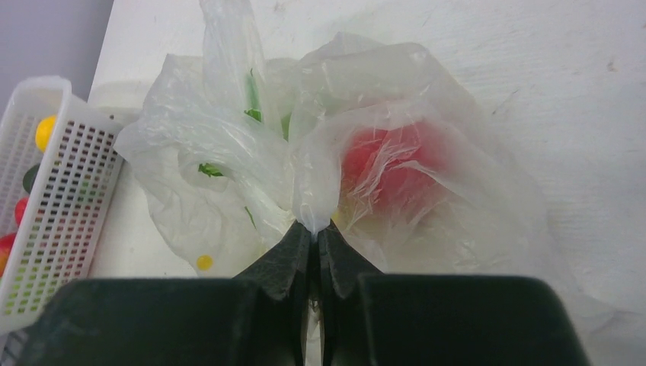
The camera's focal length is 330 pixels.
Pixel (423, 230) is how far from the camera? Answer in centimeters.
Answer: 23.5
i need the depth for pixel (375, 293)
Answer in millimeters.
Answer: 32
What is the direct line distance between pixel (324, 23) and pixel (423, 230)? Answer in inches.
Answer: 9.0
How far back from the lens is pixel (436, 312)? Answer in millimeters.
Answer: 31
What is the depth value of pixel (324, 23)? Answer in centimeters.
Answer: 33.3
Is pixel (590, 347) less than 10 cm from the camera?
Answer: nope
